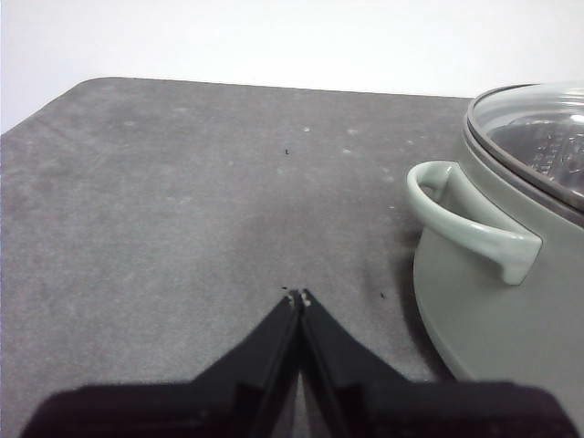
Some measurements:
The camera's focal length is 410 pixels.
For the surface at (57, 240) and the surface at (435, 224), whose distance to the camera is larger? the surface at (57, 240)
How far off is the surface at (245, 251) from whoever took this picture? No need to be exact. Say it as you would aloud. thirty-four centimetres
Straight-line distance, the surface at (245, 251) to the surface at (6, 212)? No need to be exact. Say it as you would aloud. twenty-two centimetres
How far do you reckon the surface at (57, 240) is from the surface at (350, 262)? No need to be exact. Say it as you would aloud. twenty-four centimetres
Nearer to camera: the surface at (350, 262), or the surface at (504, 202)? the surface at (504, 202)
i need the depth for the surface at (6, 212)
No need to be exact. Say it as you would aloud. thirty-six centimetres
How far is the surface at (423, 384) from me, looking through this camera? No need to be exact. Say it as you would aloud. six centimetres
